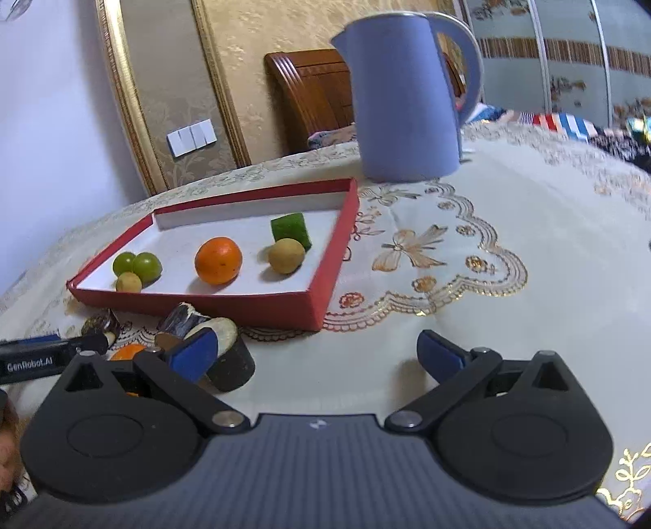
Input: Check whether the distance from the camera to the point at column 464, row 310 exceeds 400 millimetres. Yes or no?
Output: no
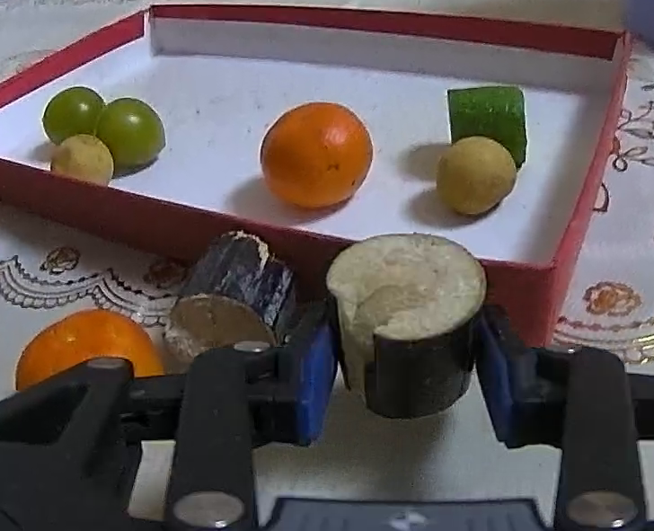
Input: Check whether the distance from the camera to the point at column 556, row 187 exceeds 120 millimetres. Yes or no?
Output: yes
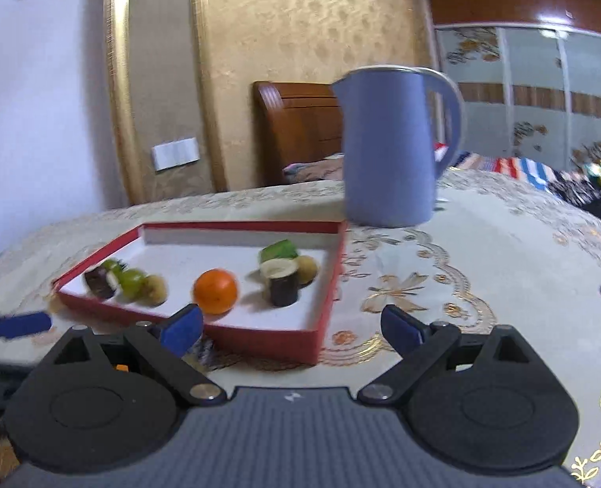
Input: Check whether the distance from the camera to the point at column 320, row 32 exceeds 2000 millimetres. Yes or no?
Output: no
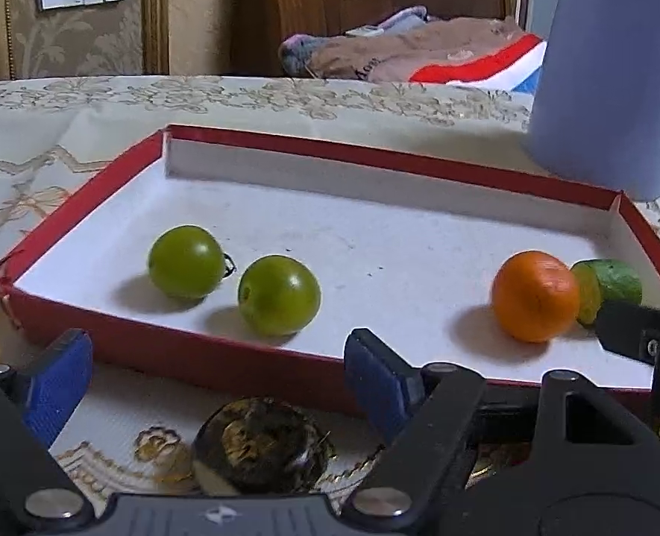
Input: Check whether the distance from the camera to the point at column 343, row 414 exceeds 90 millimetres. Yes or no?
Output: yes
